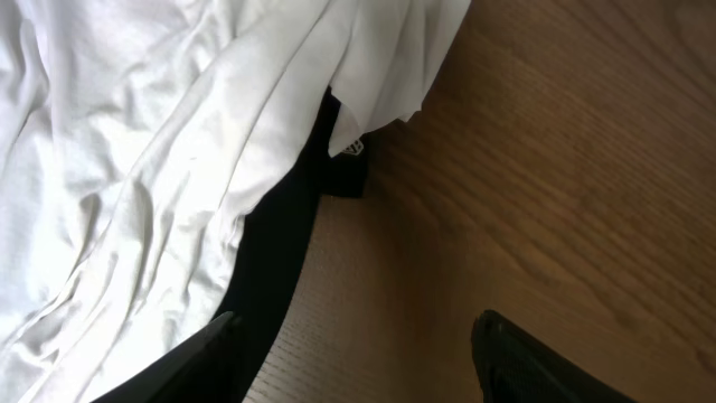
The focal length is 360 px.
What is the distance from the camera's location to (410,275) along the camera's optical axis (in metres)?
0.258

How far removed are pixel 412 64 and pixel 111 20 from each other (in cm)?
17.8

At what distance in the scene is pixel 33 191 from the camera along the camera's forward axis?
19.4 cm

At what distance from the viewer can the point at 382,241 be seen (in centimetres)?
25.5

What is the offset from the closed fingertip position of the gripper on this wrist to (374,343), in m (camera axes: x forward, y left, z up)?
(0.158, -0.010, -0.065)

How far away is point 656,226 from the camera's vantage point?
0.948ft

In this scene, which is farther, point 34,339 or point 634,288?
point 634,288

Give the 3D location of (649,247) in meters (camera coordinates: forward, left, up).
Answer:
(0.287, -0.230, -0.037)

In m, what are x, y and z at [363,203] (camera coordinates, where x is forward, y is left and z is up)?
(0.253, -0.001, -0.001)

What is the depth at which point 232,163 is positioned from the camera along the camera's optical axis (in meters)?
0.216

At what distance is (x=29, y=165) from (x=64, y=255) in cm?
5.2

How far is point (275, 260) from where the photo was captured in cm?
23.7

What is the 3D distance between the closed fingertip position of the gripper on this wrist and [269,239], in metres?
0.151

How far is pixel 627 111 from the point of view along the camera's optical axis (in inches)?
11.29

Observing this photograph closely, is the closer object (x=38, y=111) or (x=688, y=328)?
(x=38, y=111)

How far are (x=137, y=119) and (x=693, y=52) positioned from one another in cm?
41.7

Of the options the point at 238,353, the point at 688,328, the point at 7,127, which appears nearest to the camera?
the point at 238,353

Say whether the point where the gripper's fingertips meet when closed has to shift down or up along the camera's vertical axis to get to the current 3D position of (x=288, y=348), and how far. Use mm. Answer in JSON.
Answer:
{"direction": "down", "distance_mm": 65}

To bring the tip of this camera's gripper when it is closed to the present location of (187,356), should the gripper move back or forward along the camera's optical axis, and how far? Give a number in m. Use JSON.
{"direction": "back", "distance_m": 0.027}

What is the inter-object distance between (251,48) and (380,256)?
15.6 centimetres

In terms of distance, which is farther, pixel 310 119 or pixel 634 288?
pixel 634 288

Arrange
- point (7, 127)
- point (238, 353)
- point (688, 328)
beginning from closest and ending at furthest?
point (238, 353)
point (7, 127)
point (688, 328)

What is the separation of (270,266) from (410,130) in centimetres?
13.4

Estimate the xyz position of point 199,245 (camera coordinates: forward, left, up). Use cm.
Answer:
(22.5, 10.0, -2.7)

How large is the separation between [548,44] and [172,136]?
275mm

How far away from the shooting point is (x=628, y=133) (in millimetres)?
287

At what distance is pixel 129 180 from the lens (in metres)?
0.198
